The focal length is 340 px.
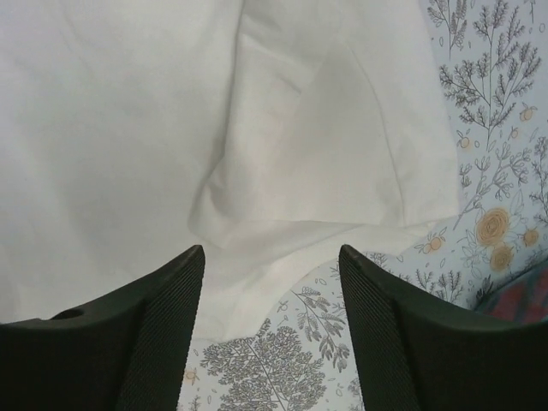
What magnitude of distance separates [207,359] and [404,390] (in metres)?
0.239

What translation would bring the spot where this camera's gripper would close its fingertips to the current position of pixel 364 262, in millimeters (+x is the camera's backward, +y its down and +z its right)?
(28, 0, 34)

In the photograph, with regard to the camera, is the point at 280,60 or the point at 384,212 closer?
the point at 280,60

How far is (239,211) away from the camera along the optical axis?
25.2cm

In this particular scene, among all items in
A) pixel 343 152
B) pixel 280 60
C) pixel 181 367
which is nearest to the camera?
pixel 181 367

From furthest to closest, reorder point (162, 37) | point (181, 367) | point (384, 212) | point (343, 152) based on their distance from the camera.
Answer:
point (384, 212), point (343, 152), point (162, 37), point (181, 367)

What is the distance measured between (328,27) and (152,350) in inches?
8.96

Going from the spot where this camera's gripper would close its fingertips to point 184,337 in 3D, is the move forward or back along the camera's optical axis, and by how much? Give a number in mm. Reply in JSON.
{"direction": "back", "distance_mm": 31}

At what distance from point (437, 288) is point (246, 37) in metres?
0.283

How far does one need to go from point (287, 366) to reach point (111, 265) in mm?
179

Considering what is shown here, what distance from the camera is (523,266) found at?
35.3cm

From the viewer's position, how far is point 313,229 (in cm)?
27.3

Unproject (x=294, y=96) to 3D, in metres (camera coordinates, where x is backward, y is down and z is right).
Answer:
(-0.238, -0.080, 0.014)

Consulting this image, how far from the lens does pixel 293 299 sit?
0.943 feet

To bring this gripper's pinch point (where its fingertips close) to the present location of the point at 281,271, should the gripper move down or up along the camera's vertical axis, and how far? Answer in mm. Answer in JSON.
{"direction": "down", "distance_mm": 32}

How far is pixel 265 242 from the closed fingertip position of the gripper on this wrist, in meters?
0.116

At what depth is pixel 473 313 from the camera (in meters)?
0.078

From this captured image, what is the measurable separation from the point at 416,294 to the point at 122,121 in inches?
7.88

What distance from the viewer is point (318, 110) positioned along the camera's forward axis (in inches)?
9.69

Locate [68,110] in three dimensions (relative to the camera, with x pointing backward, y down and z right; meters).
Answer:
(-0.204, -0.061, -0.126)

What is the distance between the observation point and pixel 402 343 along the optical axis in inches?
3.03

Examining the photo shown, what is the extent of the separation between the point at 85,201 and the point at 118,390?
0.599 feet

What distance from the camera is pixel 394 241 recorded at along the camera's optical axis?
0.979 ft

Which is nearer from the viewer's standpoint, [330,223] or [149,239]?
[149,239]

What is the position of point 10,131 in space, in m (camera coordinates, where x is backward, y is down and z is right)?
(-0.199, -0.047, -0.158)

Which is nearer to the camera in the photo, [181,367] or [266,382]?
[181,367]

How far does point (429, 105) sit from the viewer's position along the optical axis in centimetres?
26.9
